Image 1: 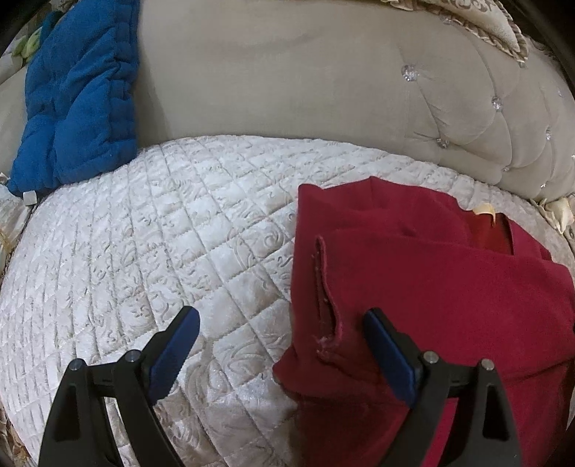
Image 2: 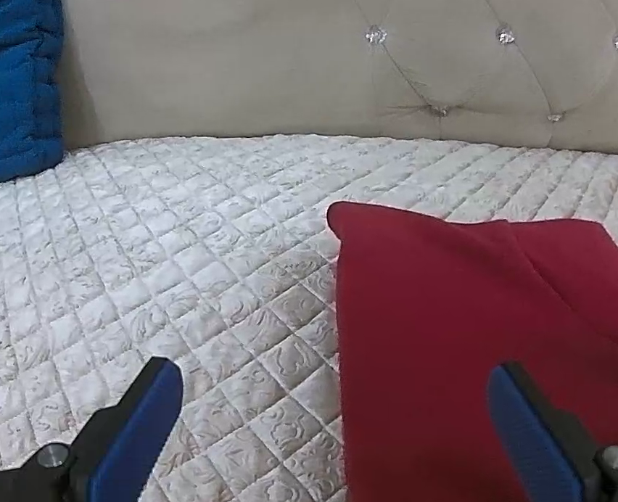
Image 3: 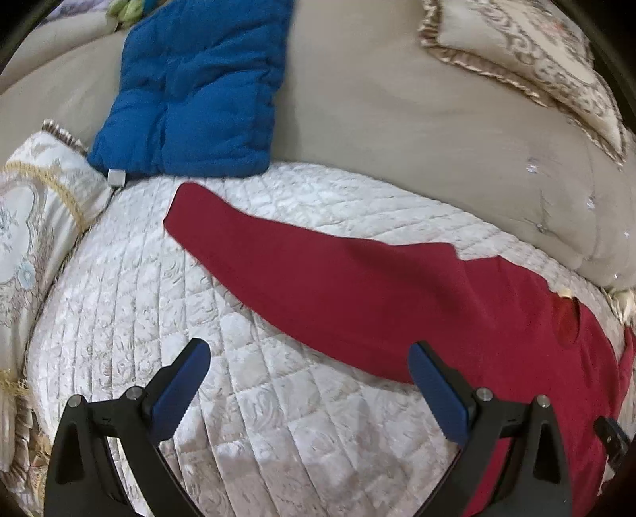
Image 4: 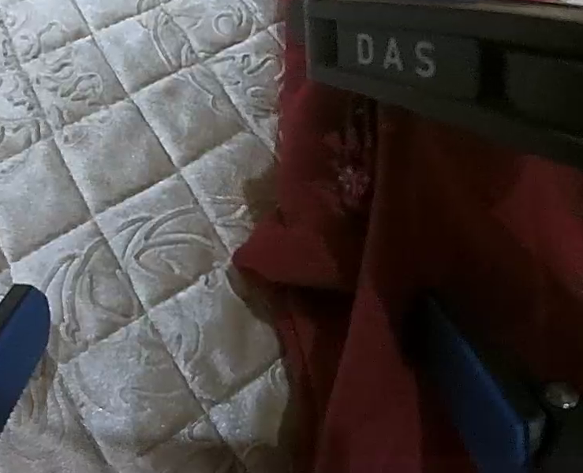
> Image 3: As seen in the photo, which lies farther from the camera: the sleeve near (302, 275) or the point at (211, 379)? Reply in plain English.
The sleeve near (302, 275) is the farther one.
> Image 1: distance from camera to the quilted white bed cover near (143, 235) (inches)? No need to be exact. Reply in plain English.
Somewhere near 8 inches.
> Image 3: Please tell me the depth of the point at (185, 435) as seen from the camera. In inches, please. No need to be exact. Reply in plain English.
Roughly 6 inches.
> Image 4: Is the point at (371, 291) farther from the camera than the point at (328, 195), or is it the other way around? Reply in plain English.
The point at (328, 195) is deeper.
